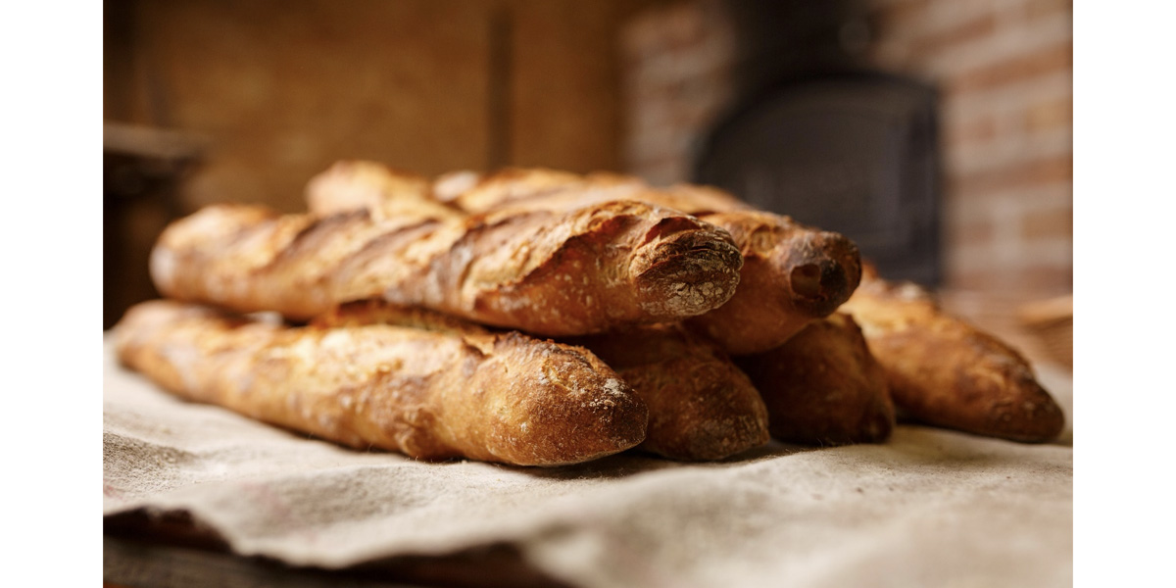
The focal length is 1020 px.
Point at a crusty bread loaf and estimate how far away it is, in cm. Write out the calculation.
Location: (457, 263)
Opposite edges: (151, 263), (739, 267)
Size in pixels = √((739 − 151)² + (267 − 263)²) = 588 px
True size ≈ 31.7 cm
Distance from the camera = focal length × true size / size in pixels = 1020 × 31.7 / 588 = 55.0 cm
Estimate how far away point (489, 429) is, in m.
0.48
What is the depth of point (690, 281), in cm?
46.0
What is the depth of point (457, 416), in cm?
49.9
